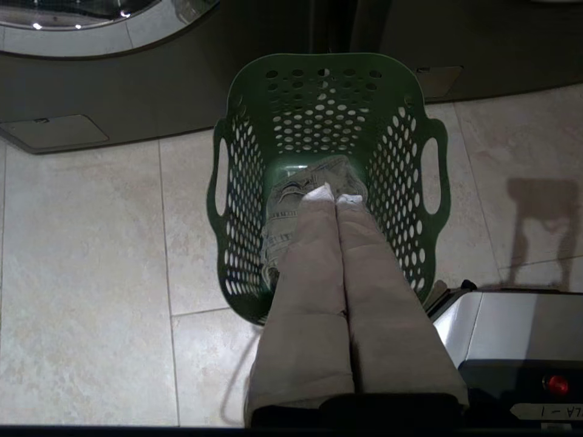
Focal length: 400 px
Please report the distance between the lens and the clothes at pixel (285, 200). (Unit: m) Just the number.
0.768
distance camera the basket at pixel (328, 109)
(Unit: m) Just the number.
0.713
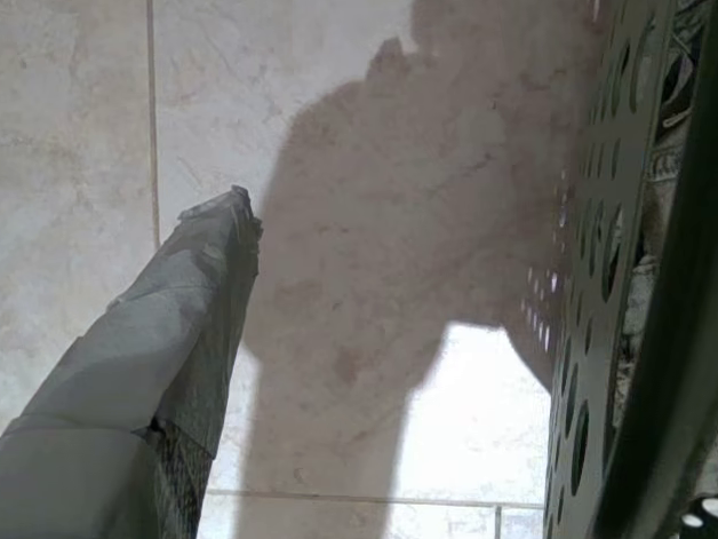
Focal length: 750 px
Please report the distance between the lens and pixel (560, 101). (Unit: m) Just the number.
0.412
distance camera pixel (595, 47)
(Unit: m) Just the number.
0.405
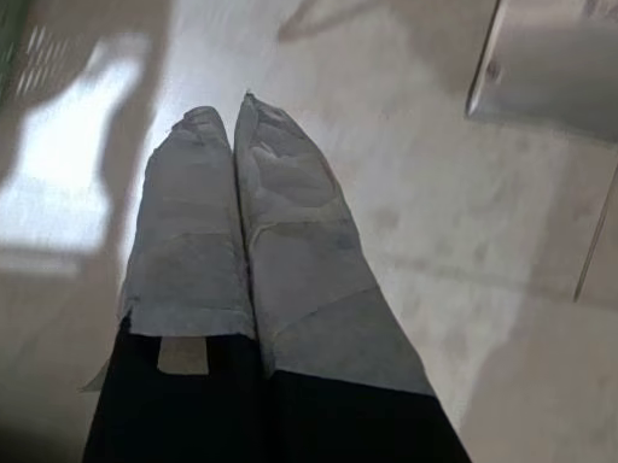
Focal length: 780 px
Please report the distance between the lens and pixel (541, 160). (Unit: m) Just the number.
0.630
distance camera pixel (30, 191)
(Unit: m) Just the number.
0.597
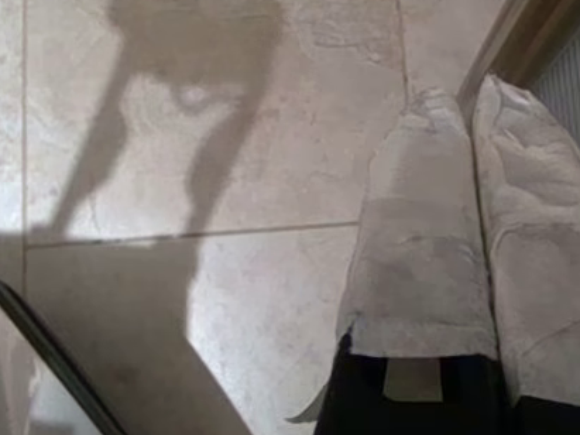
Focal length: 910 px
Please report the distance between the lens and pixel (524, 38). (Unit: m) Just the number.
0.467
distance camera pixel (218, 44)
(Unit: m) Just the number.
0.830
